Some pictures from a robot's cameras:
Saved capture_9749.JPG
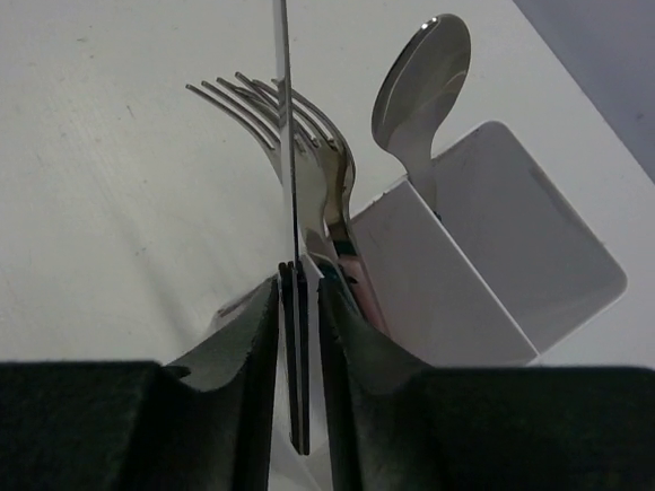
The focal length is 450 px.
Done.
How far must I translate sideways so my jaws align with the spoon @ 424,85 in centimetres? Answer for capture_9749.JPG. Roughly 4.3 centimeters to the right.
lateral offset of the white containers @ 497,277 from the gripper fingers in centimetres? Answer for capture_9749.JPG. 9.9 centimeters to the right, more or less.
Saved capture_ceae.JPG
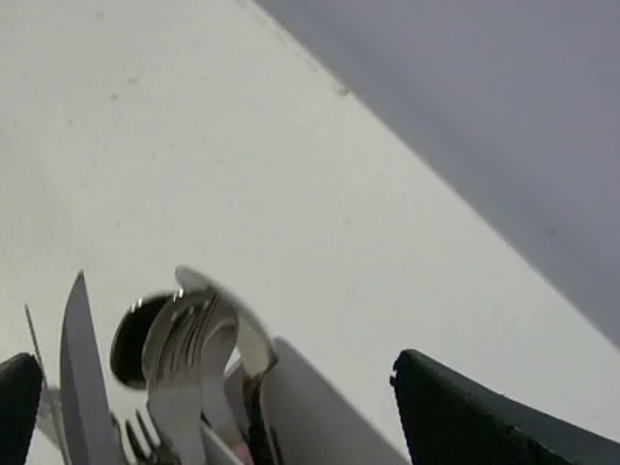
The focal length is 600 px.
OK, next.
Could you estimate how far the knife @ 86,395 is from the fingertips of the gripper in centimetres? My estimate: 5.9 centimeters.
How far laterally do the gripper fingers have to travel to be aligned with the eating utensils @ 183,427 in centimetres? About 1.6 centimeters to the left.
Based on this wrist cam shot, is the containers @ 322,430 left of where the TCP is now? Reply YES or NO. NO
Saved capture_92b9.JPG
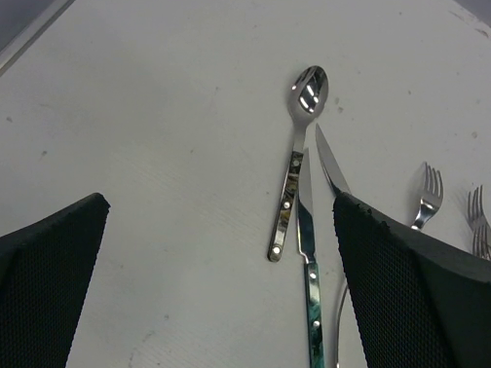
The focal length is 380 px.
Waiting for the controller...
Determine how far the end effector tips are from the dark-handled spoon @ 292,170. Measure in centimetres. I'd put it at 25.6 centimeters.
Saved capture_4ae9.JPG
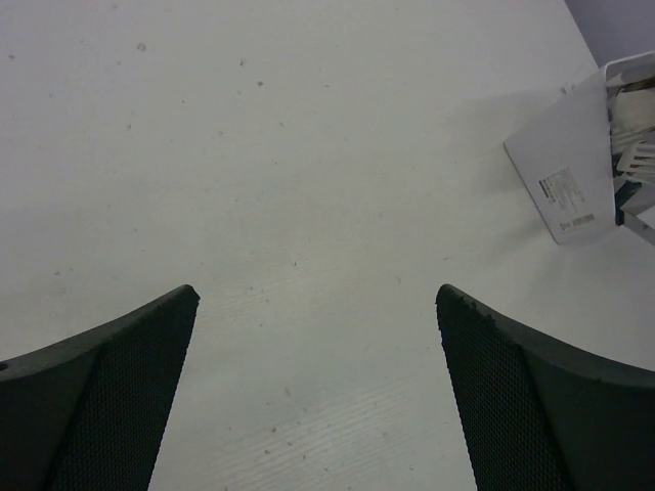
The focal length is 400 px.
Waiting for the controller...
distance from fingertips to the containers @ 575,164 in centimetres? The containers @ 575,164 is 38.1 centimeters away.
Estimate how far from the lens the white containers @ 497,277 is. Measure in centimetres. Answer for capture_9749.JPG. Approximately 22.3 centimeters.
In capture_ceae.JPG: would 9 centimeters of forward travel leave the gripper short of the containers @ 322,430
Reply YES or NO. NO
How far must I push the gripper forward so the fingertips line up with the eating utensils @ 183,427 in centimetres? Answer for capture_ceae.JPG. That'd be 3.2 centimeters.
